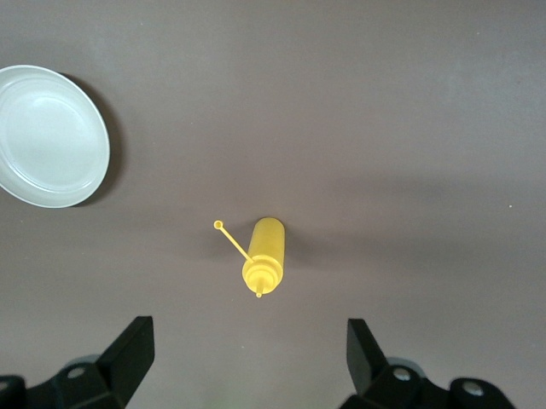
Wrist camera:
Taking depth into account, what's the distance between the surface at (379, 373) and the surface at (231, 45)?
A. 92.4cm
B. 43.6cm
B.
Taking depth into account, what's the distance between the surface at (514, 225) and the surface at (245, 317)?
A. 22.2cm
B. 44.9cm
B.
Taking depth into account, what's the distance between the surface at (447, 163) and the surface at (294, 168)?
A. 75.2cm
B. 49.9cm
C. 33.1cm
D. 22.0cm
D.
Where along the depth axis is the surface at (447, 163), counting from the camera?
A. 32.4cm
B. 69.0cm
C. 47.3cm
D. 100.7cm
C.
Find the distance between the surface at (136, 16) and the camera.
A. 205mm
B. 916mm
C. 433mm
C.
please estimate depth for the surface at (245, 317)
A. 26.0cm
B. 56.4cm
B.
